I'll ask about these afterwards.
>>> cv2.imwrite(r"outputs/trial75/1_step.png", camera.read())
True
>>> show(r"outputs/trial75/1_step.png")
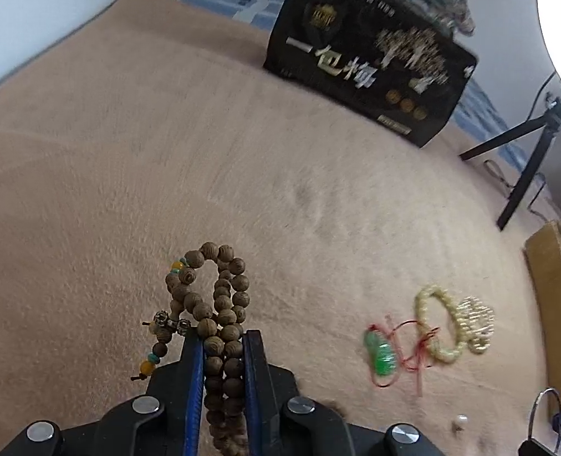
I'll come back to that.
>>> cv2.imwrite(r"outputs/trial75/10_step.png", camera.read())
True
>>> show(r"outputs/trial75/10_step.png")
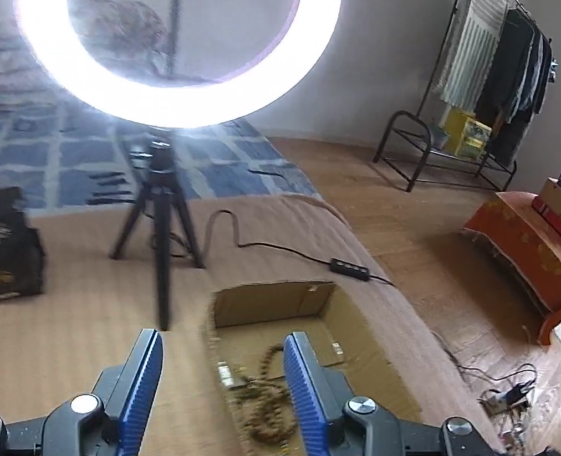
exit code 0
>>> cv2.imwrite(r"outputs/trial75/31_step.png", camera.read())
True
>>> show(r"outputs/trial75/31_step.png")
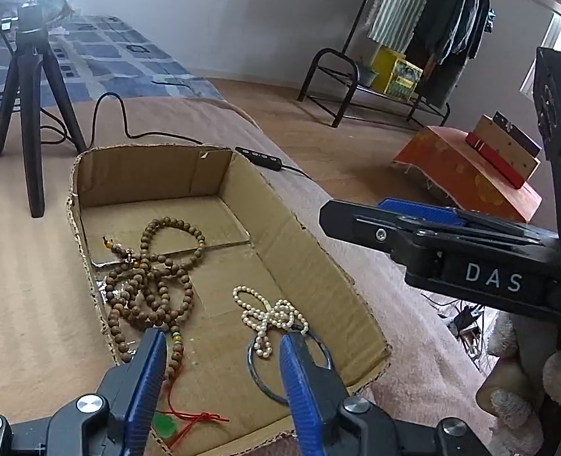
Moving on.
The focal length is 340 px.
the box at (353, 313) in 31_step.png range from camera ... 25 centimeters
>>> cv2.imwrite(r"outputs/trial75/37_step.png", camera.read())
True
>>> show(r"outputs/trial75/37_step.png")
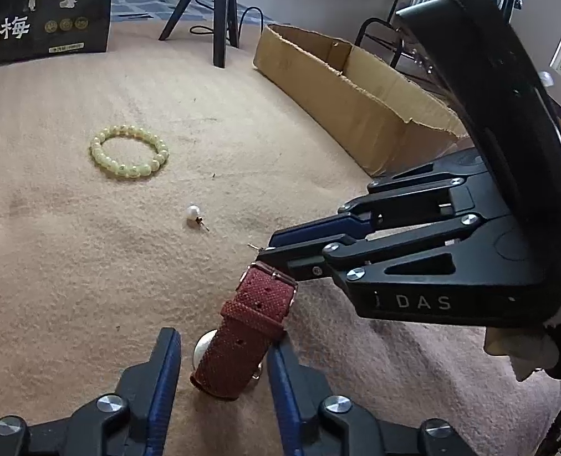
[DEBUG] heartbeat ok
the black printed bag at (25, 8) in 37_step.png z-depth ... 26 centimeters
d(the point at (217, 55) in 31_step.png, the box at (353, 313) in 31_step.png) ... 180 centimeters
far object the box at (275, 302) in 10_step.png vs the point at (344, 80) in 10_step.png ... the point at (344, 80) in 10_step.png
